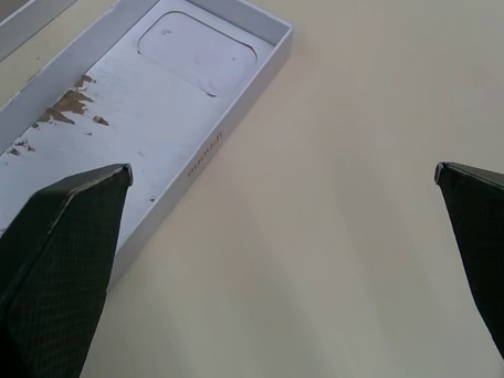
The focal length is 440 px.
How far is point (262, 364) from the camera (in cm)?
18.9
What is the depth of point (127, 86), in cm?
25.7
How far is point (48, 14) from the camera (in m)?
0.276
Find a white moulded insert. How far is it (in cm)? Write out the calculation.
Position in the image: (148, 92)
Edges: (47, 65), (195, 178)
Size in pixels = √((195 − 47)² + (178 − 65)²) = 186 px
Real size ≈ 10.2 cm
Distance from the camera = focal length × real size / size in pixels = 440 × 10.2 / 186 = 24.1 cm
